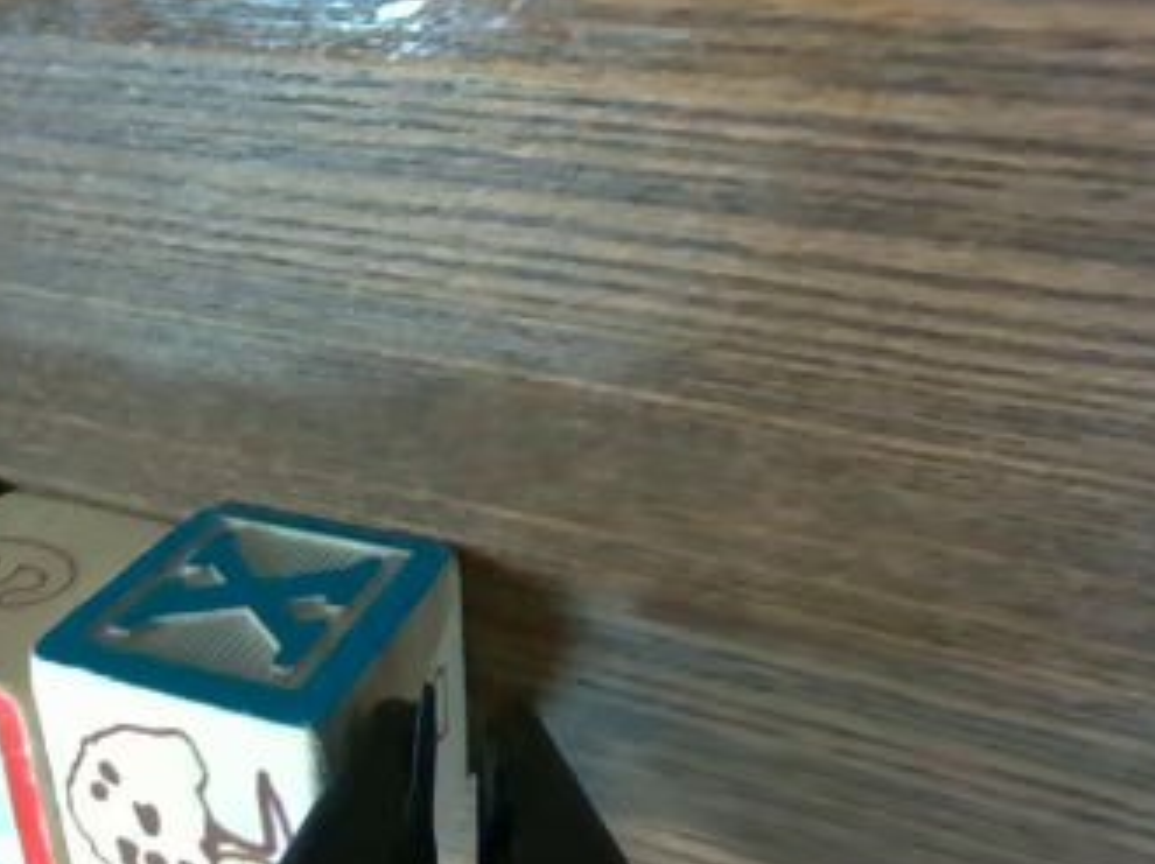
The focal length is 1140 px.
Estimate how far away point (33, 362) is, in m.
0.126
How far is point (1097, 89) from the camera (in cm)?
7.9
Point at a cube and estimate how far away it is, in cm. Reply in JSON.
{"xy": [274, 620], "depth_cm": 10.2}
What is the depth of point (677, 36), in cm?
8.9
